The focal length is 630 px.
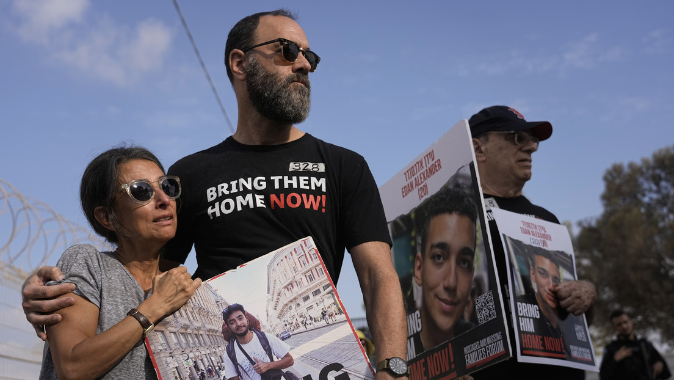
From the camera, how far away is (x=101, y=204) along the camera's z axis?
109 inches

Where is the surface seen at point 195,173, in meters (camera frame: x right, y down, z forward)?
(-0.64, -0.08, 2.86)

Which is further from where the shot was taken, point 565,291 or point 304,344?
point 565,291

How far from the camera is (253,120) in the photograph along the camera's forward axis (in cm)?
302

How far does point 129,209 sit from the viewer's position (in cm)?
269

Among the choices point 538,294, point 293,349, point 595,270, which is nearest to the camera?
point 293,349

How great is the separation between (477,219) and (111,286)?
2.08 meters

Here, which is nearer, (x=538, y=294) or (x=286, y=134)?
(x=286, y=134)

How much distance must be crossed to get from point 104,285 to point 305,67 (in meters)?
1.32

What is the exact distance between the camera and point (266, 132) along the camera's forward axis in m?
2.96

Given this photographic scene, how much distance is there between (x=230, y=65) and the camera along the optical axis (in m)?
3.17

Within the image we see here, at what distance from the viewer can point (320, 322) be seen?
7.79ft

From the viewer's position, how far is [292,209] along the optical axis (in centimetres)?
266

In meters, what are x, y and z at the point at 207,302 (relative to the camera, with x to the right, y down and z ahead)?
(-0.51, 0.44, 2.48)

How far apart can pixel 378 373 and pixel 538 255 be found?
2.03 metres

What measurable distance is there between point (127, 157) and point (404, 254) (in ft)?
7.25

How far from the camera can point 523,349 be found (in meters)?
3.48

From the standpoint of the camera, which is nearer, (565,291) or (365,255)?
(365,255)

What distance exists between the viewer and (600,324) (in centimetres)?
2548

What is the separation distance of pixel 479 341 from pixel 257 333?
159 cm

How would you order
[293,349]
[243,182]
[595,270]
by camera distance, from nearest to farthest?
[293,349] < [243,182] < [595,270]

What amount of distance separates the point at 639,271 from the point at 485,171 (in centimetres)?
2365

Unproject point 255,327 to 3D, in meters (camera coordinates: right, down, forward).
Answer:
(-0.31, 0.52, 2.38)
